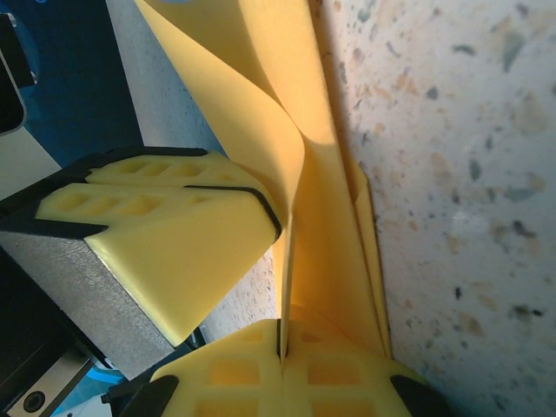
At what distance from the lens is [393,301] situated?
64 mm

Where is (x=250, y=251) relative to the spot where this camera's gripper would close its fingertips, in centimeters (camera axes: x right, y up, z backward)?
(-0.8, 2.5, 0.9)

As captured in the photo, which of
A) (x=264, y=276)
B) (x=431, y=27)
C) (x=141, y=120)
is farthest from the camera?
(x=141, y=120)

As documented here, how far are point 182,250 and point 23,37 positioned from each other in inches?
26.07

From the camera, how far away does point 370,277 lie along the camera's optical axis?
0.066 m

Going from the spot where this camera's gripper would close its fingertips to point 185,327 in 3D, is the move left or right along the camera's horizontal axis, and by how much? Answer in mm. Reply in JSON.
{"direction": "left", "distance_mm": 24}

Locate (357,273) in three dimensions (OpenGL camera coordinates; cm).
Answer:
(1.6, -1.2, -6.8)

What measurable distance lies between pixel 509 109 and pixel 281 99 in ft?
0.145

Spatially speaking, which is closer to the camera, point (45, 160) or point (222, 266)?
point (222, 266)

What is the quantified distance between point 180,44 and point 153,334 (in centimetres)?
7.5

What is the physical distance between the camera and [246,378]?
0.070 metres

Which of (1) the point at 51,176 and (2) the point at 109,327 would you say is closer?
(2) the point at 109,327

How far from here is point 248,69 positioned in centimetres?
7.7

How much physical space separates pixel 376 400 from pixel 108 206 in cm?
7.6

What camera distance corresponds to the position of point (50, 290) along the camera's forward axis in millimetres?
89

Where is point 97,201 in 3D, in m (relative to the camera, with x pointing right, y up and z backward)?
(-0.047, 0.003, -0.088)

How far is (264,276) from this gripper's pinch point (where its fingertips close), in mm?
45

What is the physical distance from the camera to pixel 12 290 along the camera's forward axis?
102mm

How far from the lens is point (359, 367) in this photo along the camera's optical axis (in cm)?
6.6

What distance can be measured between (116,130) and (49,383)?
588 millimetres

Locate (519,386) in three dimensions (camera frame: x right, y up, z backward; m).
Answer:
(0.031, -0.023, -0.044)

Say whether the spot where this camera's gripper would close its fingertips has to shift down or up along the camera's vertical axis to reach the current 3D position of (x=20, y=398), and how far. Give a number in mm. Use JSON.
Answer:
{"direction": "down", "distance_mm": 23}

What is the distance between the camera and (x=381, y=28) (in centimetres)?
4.9

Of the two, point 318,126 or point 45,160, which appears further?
point 45,160

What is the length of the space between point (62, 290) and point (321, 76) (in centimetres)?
8.1

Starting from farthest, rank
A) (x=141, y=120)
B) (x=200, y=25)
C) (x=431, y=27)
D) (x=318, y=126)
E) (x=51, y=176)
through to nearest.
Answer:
(x=141, y=120) > (x=51, y=176) > (x=200, y=25) > (x=318, y=126) > (x=431, y=27)

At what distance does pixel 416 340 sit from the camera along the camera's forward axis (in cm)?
6.1
